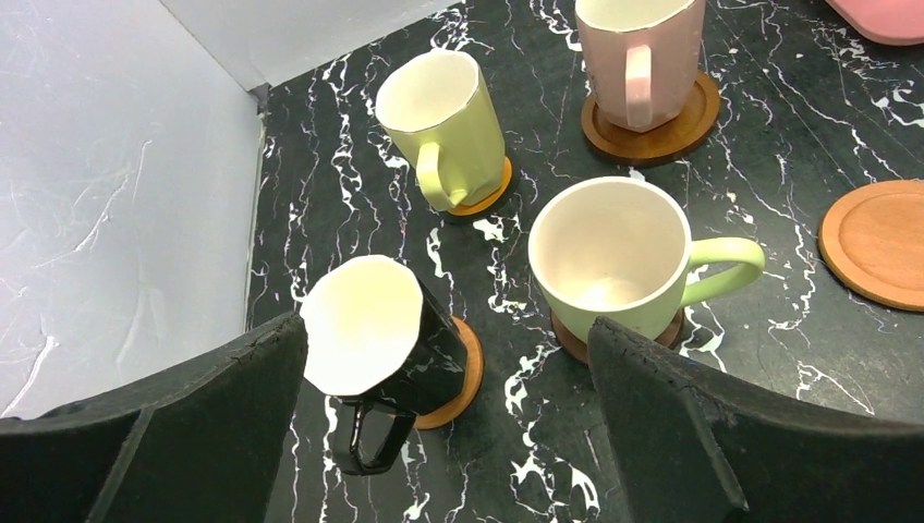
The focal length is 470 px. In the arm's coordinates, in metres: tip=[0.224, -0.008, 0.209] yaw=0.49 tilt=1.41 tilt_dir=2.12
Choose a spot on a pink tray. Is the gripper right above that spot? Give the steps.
Pink tray: at (880, 26)
Where the gripper would land: (551, 433)
Offset right in the image ≈ 0.282 m
Offset up in the image ≈ 0.277 m
Image right, in the arm's axes = (cos(yaw), sin(yaw)) = (cos(0.49), sin(0.49)) = (0.882, 0.471)
Image up, in the arm's axes = (-sin(yaw), cos(yaw)) = (-0.471, 0.882)
Move = offset right × image right + offset up × image up = 0.282 × (0.882, 0.471) + 0.277 × (-0.471, 0.882) = (0.118, 0.377) m
Target = tip + move = (0.224, -0.008) + (0.118, 0.377) = (0.342, 0.369) m
Length of the move = √(0.118² + 0.377²) = 0.395 m
Lined up (within 0.02 m)? 0.395 ≥ 0.02, so no
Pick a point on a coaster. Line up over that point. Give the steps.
Coaster: at (871, 236)
Where the gripper would land: (551, 433)
Offset right in the image ≈ 0.213 m
Offset up in the image ≈ 0.103 m
Image right, in the arm's axes = (cos(yaw), sin(yaw)) = (cos(0.49), sin(0.49)) = (0.882, 0.471)
Image up, in the arm's axes = (-sin(yaw), cos(yaw)) = (-0.471, 0.882)
Move = offset right × image right + offset up × image up = 0.213 × (0.882, 0.471) + 0.103 × (-0.471, 0.882) = (0.139, 0.191) m
Target = tip + move = (0.224, -0.008) + (0.139, 0.191) = (0.363, 0.183) m
Length of the move = √(0.139² + 0.191²) = 0.236 m
Lined up already (within 0.02 m)? 0.236 ≥ 0.02, so no
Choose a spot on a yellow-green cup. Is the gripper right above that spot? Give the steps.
Yellow-green cup: at (434, 109)
Where the gripper would land: (551, 433)
Offset right in the image ≈ -0.048 m
Offset up in the image ≈ 0.216 m
Image right, in the arm's axes = (cos(yaw), sin(yaw)) = (cos(0.49), sin(0.49)) = (0.882, 0.471)
Image up, in the arm's axes = (-sin(yaw), cos(yaw)) = (-0.471, 0.882)
Move = offset right × image right + offset up × image up = -0.048 × (0.882, 0.471) + 0.216 × (-0.471, 0.882) = (-0.144, 0.168) m
Target = tip + move = (0.224, -0.008) + (-0.144, 0.168) = (0.080, 0.160) m
Length of the move = √((-0.144)² + 0.168²) = 0.221 m
Lined up (within 0.02 m)? 0.221 ≥ 0.02, so no
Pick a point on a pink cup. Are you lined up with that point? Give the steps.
Pink cup: at (640, 35)
Where the gripper would land: (551, 433)
Offset right in the image ≈ 0.098 m
Offset up in the image ≈ 0.213 m
Image right, in the arm's axes = (cos(yaw), sin(yaw)) = (cos(0.49), sin(0.49)) = (0.882, 0.471)
Image up, in the arm's axes = (-sin(yaw), cos(yaw)) = (-0.471, 0.882)
Move = offset right × image right + offset up × image up = 0.098 × (0.882, 0.471) + 0.213 × (-0.471, 0.882) = (-0.014, 0.234) m
Target = tip + move = (0.224, -0.008) + (-0.014, 0.234) = (0.210, 0.226) m
Length of the move = √((-0.014)² + 0.234²) = 0.234 m
Lined up (within 0.02 m)? 0.234 ≥ 0.02, so no
